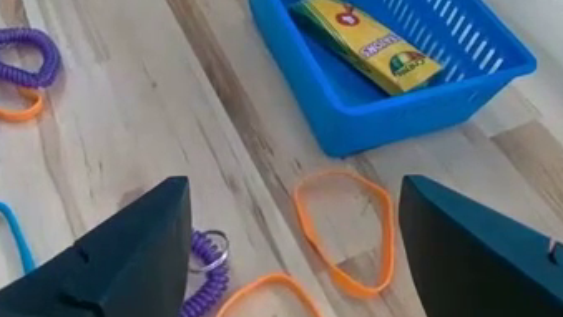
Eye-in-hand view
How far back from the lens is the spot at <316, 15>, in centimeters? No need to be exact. About 33 cm.
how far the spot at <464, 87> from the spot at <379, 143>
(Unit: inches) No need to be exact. About 2 in.
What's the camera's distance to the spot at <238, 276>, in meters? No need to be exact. About 0.25 m.
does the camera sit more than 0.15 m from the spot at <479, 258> No.
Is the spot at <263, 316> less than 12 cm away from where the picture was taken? No.
